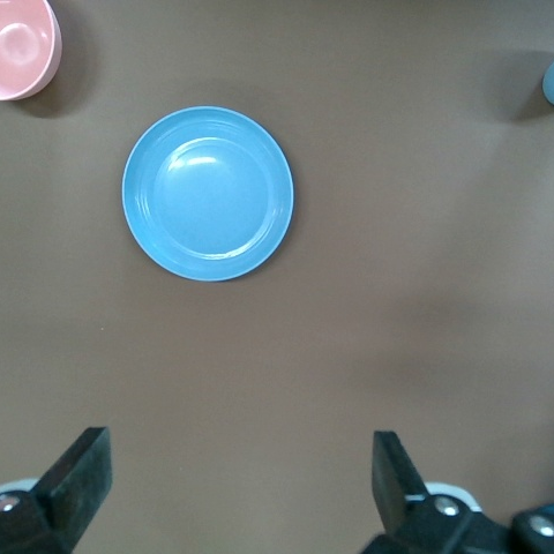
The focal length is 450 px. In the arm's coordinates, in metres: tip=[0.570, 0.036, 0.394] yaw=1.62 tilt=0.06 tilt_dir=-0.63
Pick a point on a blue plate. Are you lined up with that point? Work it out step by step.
Blue plate: pixel (207, 176)
Where the gripper would land: (275, 275)
Error right in the picture ~ -0.078 m
Error up in the picture ~ 0.122 m
Picture right, in the arm's axes = (cos(yaw), sin(yaw)) = (cos(1.62), sin(1.62)) = (-0.049, 0.999)
Picture up, in the arm's axes = (-sin(yaw), cos(yaw)) = (-0.999, -0.049)
Move = error right * picture right + error up * picture up = -0.078 * (-0.049, 0.999) + 0.122 * (-0.999, -0.049) = (-0.118, -0.084) m
Target = tip + move = (0.570, 0.036) + (-0.118, -0.084) = (0.452, -0.048) m
Distance to move = sqrt((-0.118)**2 + (-0.084)**2) = 0.145 m
Lined up (within 0.02 m)? 0.145 >= 0.02, so no
